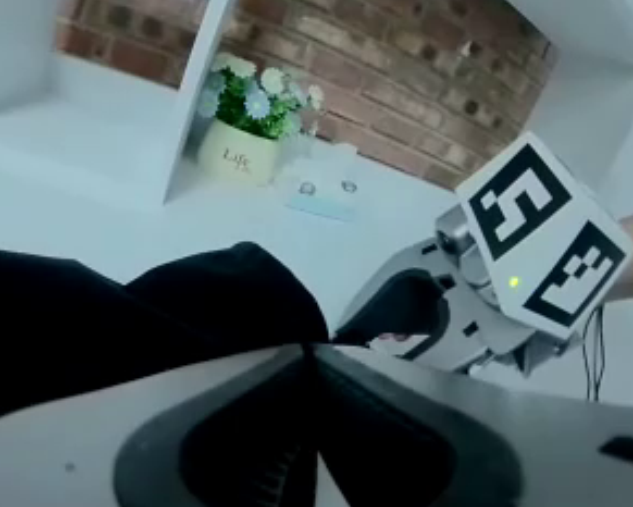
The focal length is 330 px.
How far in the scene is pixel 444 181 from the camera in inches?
31.77

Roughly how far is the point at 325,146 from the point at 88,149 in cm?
38.8

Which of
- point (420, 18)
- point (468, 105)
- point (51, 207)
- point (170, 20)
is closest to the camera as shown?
point (51, 207)

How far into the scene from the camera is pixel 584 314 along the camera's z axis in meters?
0.153

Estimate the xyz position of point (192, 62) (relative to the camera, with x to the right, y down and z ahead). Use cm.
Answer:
(-12.0, -17.9, 26.5)

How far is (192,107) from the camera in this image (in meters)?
0.309

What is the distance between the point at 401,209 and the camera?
2.191 feet

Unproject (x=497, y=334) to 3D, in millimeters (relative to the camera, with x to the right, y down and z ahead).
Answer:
(99, 47, 171)

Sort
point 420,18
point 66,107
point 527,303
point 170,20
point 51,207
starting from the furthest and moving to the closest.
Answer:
point 420,18
point 170,20
point 66,107
point 51,207
point 527,303

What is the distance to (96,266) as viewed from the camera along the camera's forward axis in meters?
0.246

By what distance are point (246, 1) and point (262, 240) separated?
1.422 ft

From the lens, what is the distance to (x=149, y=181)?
36.6 centimetres

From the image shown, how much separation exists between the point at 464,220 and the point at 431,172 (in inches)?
25.55

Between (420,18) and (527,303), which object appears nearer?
(527,303)

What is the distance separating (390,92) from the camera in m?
0.628

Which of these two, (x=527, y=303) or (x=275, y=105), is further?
(x=275, y=105)

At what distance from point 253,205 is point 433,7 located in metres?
0.548

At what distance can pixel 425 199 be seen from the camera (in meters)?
0.691

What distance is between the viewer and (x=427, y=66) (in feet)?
1.989

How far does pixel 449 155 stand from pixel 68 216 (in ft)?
2.565

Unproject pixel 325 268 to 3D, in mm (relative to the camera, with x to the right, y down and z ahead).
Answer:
(11, 19, 403)

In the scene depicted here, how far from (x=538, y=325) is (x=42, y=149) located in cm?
48.5
